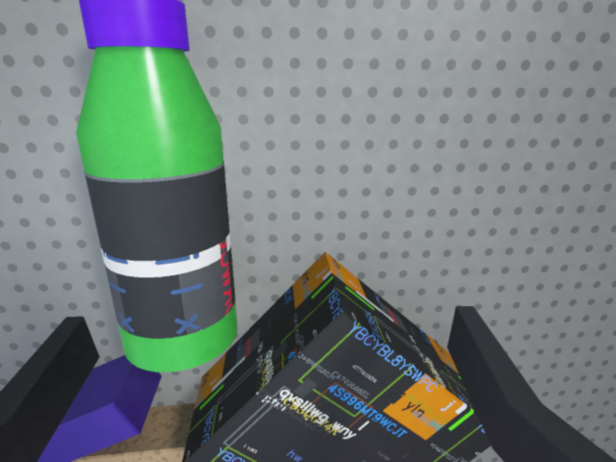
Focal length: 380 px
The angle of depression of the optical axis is 68°.
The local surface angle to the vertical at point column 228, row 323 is 22°.
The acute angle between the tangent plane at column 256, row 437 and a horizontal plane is 0°.
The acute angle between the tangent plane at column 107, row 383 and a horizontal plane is 90°.
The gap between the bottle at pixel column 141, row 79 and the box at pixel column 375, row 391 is 0.012 m.
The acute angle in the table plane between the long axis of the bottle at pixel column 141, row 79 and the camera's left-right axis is 90°.
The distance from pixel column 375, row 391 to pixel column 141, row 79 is 0.134 m.
